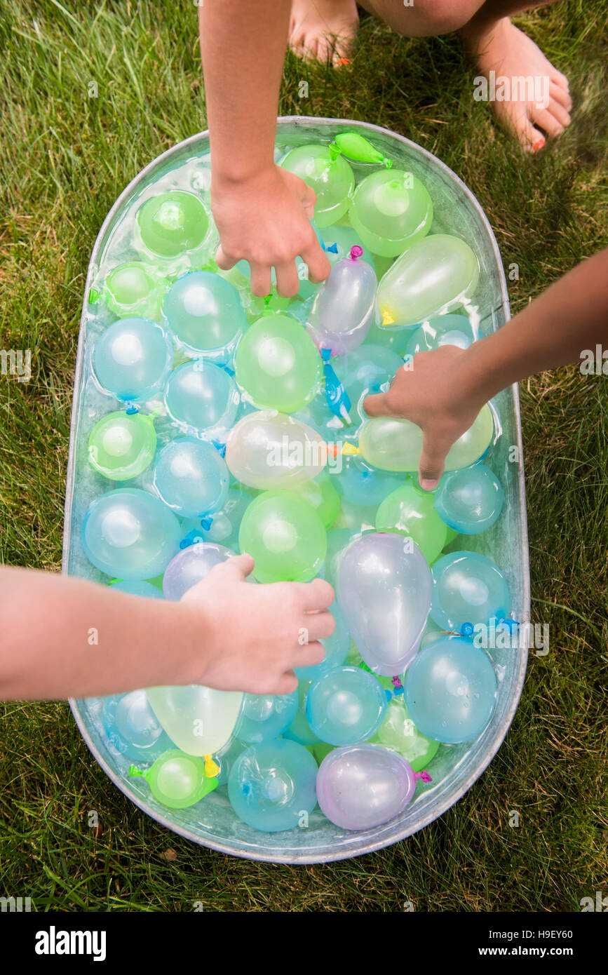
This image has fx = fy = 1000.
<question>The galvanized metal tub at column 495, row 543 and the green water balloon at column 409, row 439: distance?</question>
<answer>about 0.134 metres</answer>
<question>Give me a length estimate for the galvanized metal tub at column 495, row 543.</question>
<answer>about 0.656 metres</answer>
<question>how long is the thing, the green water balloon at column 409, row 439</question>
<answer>about 0.116 metres</answer>
